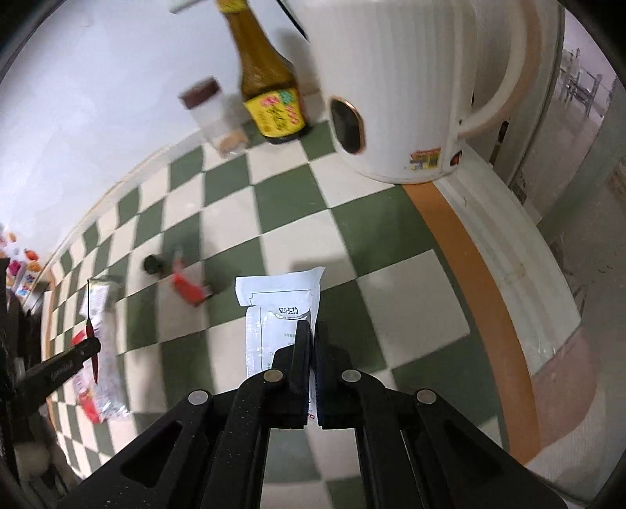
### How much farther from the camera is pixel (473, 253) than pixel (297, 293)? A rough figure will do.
0.05 m

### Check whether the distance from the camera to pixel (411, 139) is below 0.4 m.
Yes

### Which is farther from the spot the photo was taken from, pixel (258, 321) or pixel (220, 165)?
Pixel (220, 165)

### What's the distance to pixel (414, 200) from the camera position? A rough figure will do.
0.23 m

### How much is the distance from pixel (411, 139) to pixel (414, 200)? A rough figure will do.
0.07 m

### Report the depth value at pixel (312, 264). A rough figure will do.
0.23 m

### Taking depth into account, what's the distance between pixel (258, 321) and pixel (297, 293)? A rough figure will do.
0.03 m

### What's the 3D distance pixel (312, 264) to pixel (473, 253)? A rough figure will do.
0.16 m

